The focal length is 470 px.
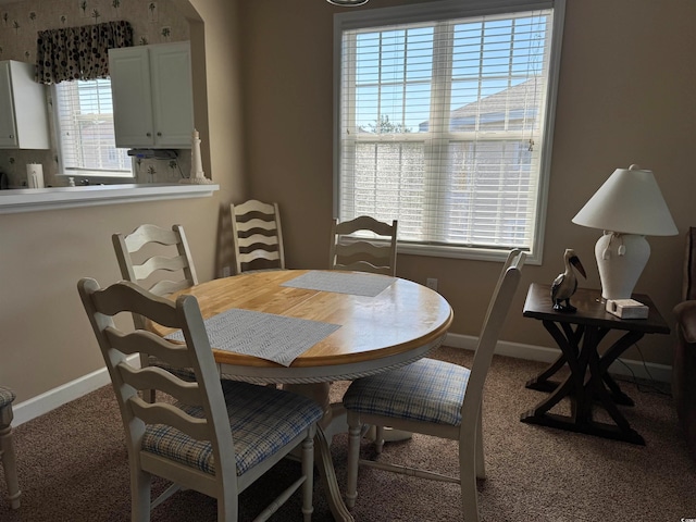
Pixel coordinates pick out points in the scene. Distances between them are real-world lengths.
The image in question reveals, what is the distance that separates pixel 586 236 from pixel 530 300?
0.84 meters

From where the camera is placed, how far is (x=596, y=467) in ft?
6.72

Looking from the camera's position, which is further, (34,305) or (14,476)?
(34,305)

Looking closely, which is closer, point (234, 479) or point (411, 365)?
point (234, 479)

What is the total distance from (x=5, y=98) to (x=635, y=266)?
5.86 meters

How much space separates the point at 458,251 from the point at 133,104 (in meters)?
3.21

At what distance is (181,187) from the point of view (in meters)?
3.11

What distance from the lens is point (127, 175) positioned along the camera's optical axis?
16.3ft

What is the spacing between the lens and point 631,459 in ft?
6.89

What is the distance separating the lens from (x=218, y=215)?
357 centimetres

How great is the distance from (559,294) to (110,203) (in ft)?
7.95

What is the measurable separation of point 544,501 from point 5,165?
6.40 metres

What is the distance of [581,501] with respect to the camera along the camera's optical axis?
183 centimetres

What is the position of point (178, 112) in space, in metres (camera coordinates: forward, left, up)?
(4.14, 1.48, 1.30)

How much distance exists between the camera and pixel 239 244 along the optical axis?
3500 millimetres

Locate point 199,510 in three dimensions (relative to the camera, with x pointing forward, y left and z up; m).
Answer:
(1.74, 0.55, -0.92)

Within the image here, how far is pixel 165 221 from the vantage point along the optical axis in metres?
3.05

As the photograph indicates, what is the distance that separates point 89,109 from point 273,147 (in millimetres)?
2605

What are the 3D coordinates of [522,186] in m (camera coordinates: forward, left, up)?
(3.07, -1.13, 0.48)

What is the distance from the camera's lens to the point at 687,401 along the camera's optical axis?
85.8 inches

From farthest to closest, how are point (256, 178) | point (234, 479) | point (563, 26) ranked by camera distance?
1. point (256, 178)
2. point (563, 26)
3. point (234, 479)

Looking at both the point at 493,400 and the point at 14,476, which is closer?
the point at 14,476

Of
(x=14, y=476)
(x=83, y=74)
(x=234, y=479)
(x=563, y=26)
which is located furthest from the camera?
(x=83, y=74)
